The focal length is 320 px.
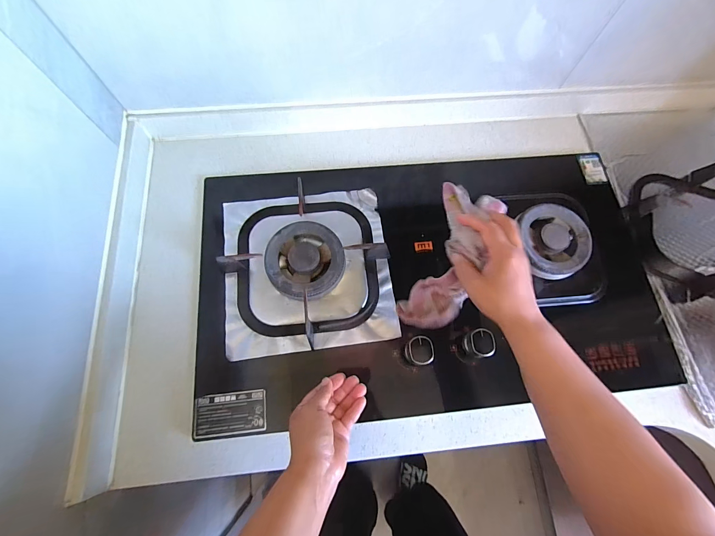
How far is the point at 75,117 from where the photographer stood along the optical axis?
1.602ft

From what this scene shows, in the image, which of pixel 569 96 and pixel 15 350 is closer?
pixel 15 350

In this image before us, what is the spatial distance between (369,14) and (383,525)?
138.7 centimetres

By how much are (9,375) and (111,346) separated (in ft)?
0.40

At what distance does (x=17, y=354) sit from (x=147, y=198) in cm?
31.7

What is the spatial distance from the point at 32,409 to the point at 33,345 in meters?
0.09

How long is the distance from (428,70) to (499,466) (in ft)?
5.12

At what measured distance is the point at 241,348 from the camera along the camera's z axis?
50.9 cm

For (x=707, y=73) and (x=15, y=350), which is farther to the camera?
(x=707, y=73)

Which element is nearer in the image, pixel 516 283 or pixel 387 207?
pixel 516 283

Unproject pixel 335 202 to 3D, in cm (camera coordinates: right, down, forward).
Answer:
(-4.0, -12.1, 60.4)

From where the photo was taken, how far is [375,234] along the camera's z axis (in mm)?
583

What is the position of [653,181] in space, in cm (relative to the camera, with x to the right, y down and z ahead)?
(64.9, -19.0, 70.9)

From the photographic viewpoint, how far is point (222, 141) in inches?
26.21

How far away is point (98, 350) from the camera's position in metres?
0.49

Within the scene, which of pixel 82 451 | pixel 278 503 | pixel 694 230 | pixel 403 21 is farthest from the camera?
pixel 694 230

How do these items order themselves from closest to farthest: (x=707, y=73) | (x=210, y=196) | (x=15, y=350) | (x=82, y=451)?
1. (x=15, y=350)
2. (x=82, y=451)
3. (x=210, y=196)
4. (x=707, y=73)

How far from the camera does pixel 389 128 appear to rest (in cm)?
68.8

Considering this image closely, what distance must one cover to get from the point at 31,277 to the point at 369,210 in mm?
494

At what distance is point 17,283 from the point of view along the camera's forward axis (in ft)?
1.32

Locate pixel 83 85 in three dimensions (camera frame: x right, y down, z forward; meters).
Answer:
(-0.431, -0.287, 0.513)

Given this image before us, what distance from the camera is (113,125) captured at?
0.58 metres

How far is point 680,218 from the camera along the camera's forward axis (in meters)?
0.68
